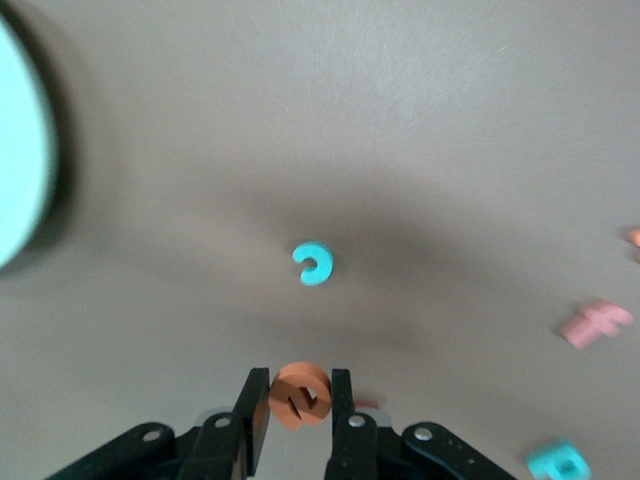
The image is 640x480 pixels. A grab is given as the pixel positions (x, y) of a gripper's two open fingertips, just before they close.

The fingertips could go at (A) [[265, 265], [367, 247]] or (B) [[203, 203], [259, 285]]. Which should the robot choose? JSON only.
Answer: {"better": "A", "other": "misses"}

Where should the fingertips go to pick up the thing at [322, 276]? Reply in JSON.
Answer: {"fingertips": [[278, 243], [349, 276]]}

